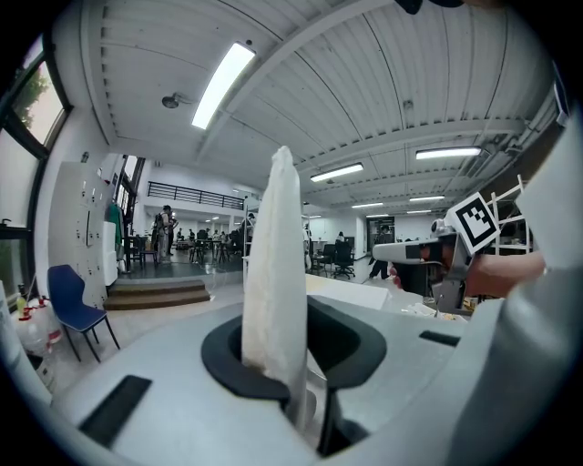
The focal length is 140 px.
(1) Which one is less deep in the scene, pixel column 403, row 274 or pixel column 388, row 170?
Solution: I'd say pixel column 403, row 274.
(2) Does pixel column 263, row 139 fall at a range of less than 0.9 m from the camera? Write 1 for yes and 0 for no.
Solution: 0
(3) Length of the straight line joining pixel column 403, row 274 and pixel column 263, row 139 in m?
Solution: ~2.66 m
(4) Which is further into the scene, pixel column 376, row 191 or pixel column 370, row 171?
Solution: Probably pixel column 376, row 191.
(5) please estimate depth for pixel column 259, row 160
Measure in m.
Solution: Estimated at 2.84 m.
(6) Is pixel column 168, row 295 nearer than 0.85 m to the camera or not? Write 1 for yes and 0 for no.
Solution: 0
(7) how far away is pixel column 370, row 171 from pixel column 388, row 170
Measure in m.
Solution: About 0.48 m, straight-line.
